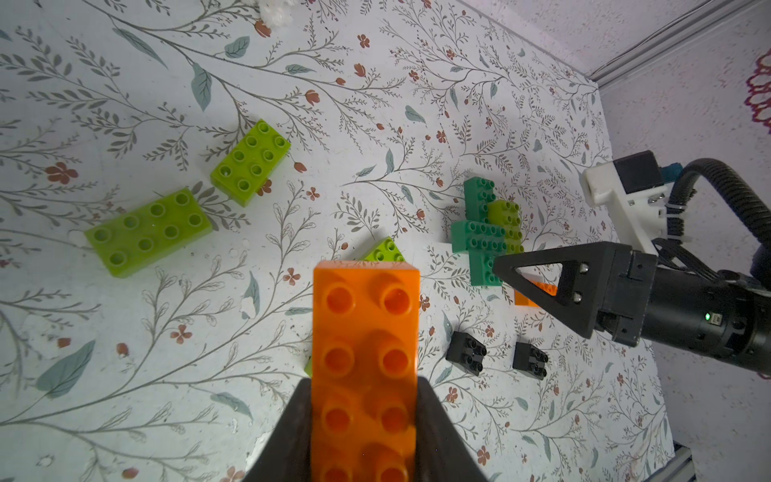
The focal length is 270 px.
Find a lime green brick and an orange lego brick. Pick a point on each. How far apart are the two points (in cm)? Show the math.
Lime green brick: pixel (151, 231), depth ~ 18.1 cm
Orange lego brick: pixel (365, 295), depth ~ 7.3 cm
Gap in the image plane ~ 14.5 cm
Depth gap = 18.1 - 7.3 = 10.8 cm
Straight-line distance = sqrt(gap in the image plane**2 + depth gap**2) = sqrt(14.5**2 + 10.8**2) = 18.1 cm
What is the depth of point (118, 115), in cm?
20.0
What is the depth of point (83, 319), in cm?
17.3
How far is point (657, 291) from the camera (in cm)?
19.3
